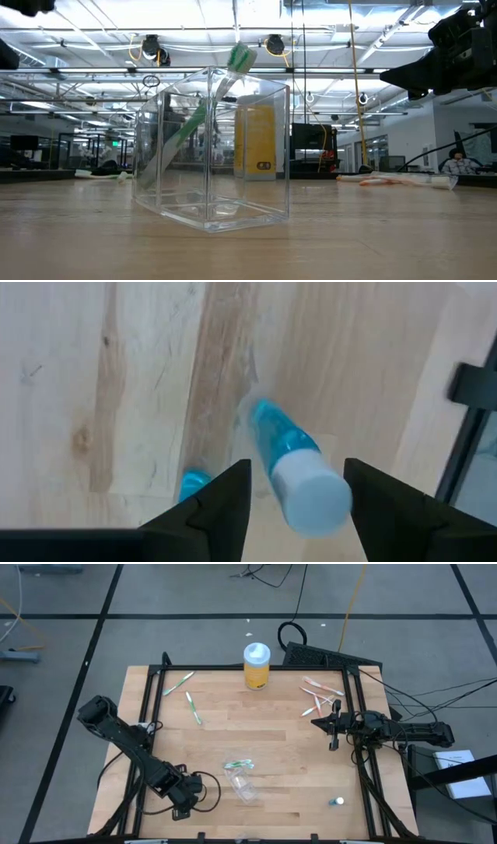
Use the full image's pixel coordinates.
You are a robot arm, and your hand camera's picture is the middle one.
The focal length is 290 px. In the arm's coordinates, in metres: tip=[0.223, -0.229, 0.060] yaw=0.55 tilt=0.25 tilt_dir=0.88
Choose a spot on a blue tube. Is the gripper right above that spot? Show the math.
Blue tube: pixel (294, 464)
Where the gripper would land: (296, 467)
Offset right in the picture ~ -0.006 m
Offset up in the picture ~ 0.008 m
Picture right, in the arm's axes = (cos(yaw), sin(yaw)) = (cos(0.55), sin(0.55)) = (0.853, 0.523)
Picture up, in the arm's axes = (-sin(yaw), cos(yaw)) = (-0.523, 0.853)
Move = offset right * picture right + offset up * picture up = -0.006 * (0.853, 0.523) + 0.008 * (-0.523, 0.853) = (-0.009, 0.004) m
Target = tip + move = (0.223, -0.229) + (-0.009, 0.004) = (0.214, -0.225) m
Length of the move = sqrt((-0.009)**2 + 0.004**2) = 0.010 m
Lined up (within 0.02 m)? 0.010 < 0.02, so yes
